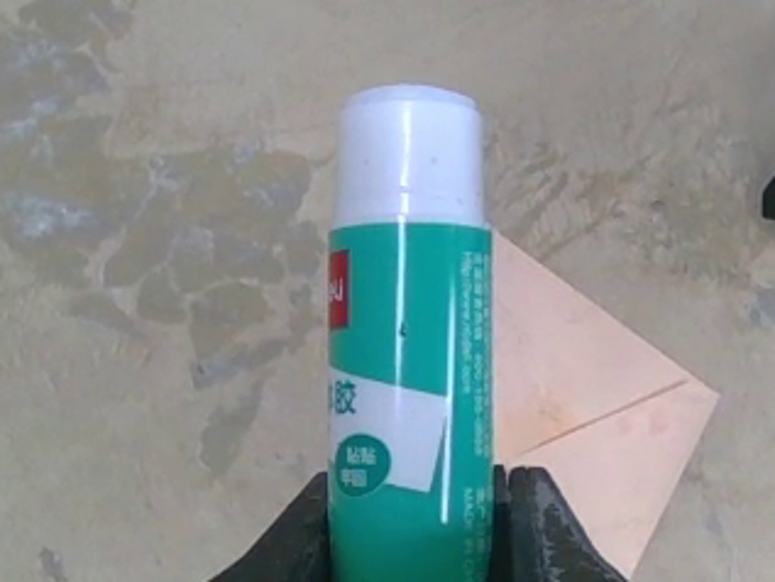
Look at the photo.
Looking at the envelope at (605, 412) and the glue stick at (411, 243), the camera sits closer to the glue stick.
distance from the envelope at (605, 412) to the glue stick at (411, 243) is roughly 28.8 cm
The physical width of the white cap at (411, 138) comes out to 1.6 cm.
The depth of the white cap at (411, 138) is 11.7 cm.
